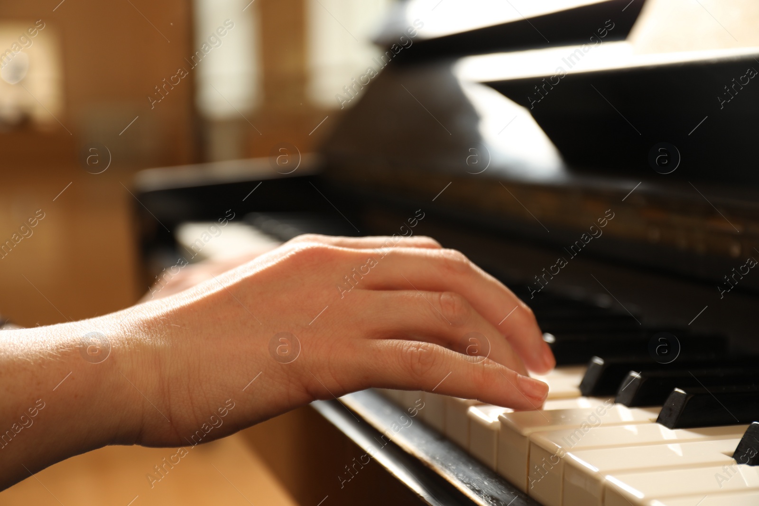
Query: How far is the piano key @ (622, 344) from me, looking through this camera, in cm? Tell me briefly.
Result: In camera coordinates, the piano key @ (622, 344) has a depth of 42.7 centimeters.
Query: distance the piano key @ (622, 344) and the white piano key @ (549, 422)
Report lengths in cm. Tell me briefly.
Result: Straight-line distance, the piano key @ (622, 344) to the white piano key @ (549, 422): 8.2 centimeters.
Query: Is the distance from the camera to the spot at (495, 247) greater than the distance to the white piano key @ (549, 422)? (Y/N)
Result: Y
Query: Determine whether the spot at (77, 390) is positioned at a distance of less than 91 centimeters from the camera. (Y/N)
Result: Y
